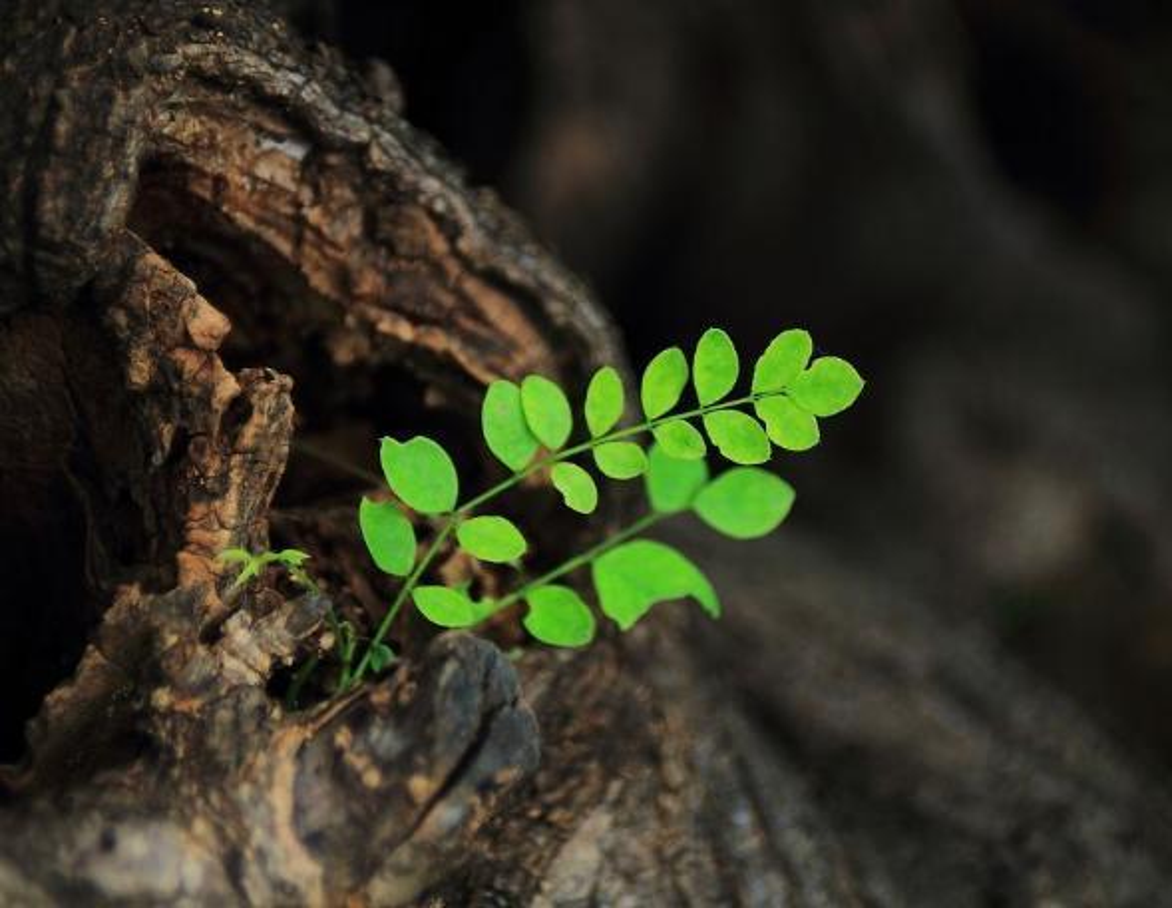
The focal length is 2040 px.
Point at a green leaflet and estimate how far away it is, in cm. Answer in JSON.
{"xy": [647, 580], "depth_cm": 37.2}
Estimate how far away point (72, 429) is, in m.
0.365
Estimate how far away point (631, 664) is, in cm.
42.2
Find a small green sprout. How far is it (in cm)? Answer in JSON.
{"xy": [611, 454], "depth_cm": 35.1}
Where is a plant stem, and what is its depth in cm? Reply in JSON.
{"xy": [506, 486], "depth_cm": 34.8}
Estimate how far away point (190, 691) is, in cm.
32.5
